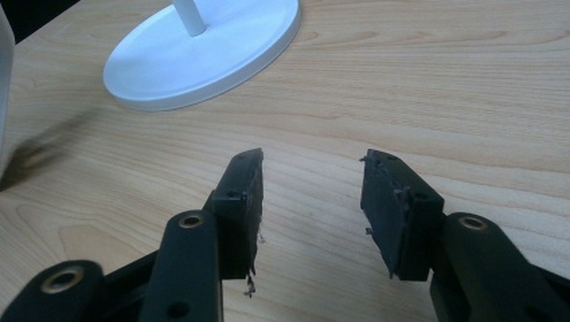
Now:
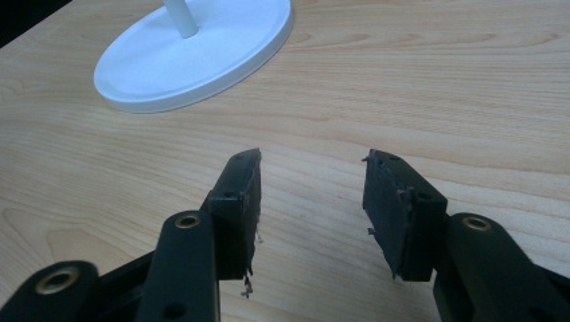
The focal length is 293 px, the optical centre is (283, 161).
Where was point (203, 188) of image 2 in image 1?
[211, 186]
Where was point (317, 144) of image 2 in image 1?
[325, 142]
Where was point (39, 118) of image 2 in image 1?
[50, 116]
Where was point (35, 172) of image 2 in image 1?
[47, 169]
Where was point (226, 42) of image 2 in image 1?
[234, 40]
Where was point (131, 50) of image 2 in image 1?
[139, 48]
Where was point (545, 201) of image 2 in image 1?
[557, 201]
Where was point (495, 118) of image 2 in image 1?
[506, 117]
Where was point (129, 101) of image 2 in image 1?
[138, 99]
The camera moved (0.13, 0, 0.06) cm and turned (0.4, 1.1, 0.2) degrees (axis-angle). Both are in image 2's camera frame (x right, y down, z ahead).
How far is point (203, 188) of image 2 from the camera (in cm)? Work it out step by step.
Same point in image 1: (211, 186)
Lens distortion: small
Without the rotation = (211, 186) rotated by (-0.4, -1.1, -0.2) degrees = (205, 188)
Parallax in x = 205 − 203 = 2 px, too small to triangulate
Estimated depth ≈ 17.4 cm
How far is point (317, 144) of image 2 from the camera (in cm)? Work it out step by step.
Same point in image 1: (325, 142)
Lens distortion: small
Without the rotation = (325, 142) rotated by (-0.4, -1.1, -0.2) degrees = (319, 144)
Parallax in x = 319 − 317 = 2 px, too small to triangulate
Estimated depth ≈ 17.3 cm
